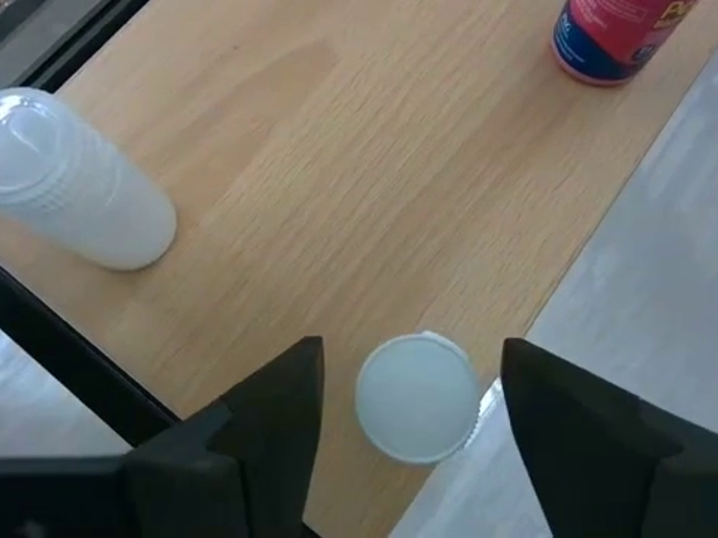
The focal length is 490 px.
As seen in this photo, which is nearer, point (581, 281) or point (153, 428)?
point (153, 428)

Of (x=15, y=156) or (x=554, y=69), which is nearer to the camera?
(x=15, y=156)

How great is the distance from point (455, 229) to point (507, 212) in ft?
0.067

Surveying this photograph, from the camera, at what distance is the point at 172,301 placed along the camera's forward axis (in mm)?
170

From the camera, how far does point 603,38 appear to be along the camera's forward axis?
16.5cm

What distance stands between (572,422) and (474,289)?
9.6 cm

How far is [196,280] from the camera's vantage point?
0.171 meters

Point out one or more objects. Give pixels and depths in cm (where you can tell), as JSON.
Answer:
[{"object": "small white-capped bottle", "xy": [415, 395]}, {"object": "shelf", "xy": [323, 196], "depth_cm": 17.7}]

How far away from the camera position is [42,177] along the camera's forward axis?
121mm

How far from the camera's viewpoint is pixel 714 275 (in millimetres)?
314

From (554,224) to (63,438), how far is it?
31.3cm

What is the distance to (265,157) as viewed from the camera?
0.594 ft

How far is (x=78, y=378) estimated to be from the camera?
13.6 centimetres

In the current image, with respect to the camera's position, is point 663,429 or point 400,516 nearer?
point 663,429

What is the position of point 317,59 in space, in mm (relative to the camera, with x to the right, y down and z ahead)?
(-16, -82, 190)

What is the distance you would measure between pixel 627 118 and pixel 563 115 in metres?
0.025

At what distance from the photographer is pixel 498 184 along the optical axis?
177mm

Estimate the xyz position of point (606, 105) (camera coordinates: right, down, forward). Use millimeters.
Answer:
(95, -63, 183)
